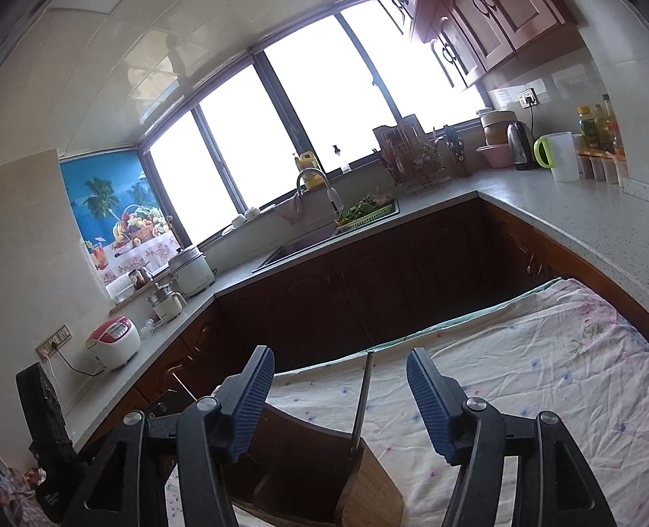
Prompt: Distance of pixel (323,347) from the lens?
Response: ~1.40 m.

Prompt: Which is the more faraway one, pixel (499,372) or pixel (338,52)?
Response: Pixel (338,52).

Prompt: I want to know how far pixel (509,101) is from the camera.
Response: ~1.10 m.

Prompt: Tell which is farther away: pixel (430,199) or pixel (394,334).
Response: Pixel (394,334).

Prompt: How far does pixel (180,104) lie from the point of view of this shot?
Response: ~1.75 m.

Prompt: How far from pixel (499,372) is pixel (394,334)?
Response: ~1.04 m.

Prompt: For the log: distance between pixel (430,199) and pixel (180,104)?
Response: ~2.08 m.

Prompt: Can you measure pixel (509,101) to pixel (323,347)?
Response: ~1.81 m.

